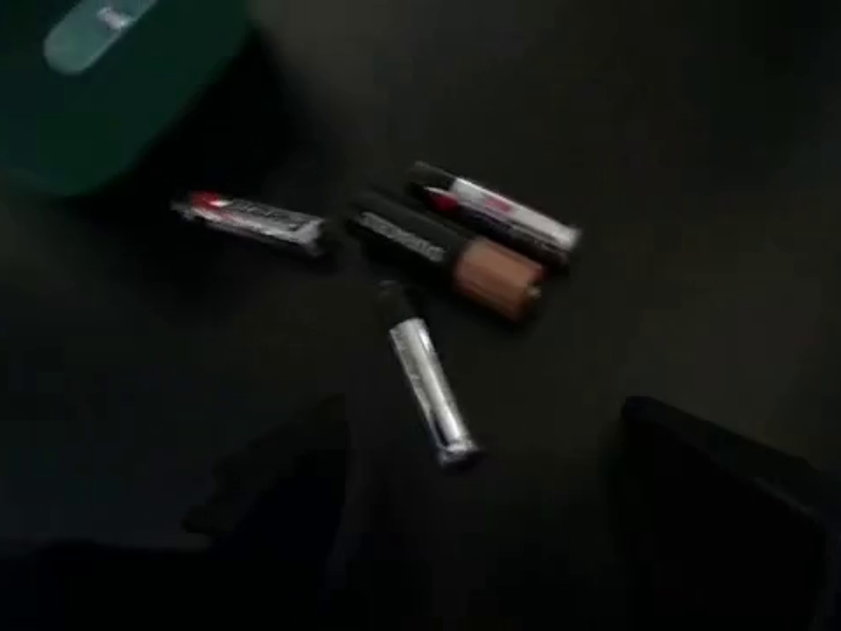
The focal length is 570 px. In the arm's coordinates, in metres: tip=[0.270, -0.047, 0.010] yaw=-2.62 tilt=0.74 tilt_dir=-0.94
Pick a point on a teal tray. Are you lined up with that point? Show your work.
Teal tray: at (62, 79)
Spot straight below the gripper: (487, 436)
Offset right in the picture ≈ -0.095 m
Offset up in the picture ≈ 0.078 m
Picture right, in the arm's axes = (cos(yaw), sin(yaw)) = (cos(-2.62), sin(-2.62)) = (-0.867, -0.498)
Picture up, in the arm's axes = (-sin(yaw), cos(yaw)) = (0.498, -0.867)
Move = offset right · picture right + offset up · picture up = -0.095 · (-0.867, -0.498) + 0.078 · (0.498, -0.867) = (0.121, -0.020) m
Goal = tip + move = (0.270, -0.047) + (0.121, -0.020) = (0.391, -0.067) m
Distance to move = √(0.121² + (-0.020)²) = 0.123 m
Lined up (within 0.02 m)? 0.123 ≥ 0.02, so no
